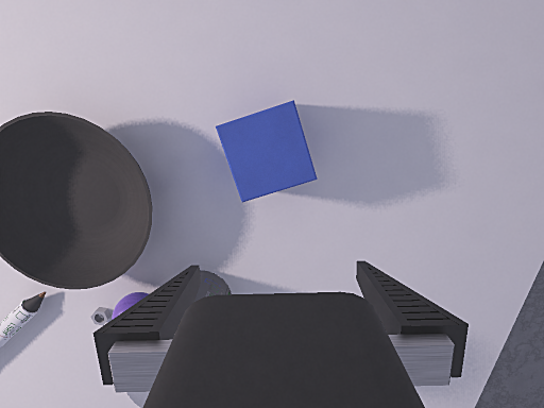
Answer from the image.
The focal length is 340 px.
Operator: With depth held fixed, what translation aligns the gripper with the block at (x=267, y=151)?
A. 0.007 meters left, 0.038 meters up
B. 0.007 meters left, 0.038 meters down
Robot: A
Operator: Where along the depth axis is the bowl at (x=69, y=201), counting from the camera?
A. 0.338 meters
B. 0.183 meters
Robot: A
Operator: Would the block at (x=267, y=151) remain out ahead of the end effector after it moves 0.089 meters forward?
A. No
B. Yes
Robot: B
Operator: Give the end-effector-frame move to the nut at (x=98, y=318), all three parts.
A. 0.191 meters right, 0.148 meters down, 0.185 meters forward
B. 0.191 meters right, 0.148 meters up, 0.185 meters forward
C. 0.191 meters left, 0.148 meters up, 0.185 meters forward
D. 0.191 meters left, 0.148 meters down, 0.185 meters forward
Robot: D
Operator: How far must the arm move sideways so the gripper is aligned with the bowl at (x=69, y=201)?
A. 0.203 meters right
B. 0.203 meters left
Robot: B
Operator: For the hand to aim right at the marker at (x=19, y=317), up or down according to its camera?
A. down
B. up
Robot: A
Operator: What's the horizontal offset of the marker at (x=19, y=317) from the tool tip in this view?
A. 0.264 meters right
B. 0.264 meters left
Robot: B
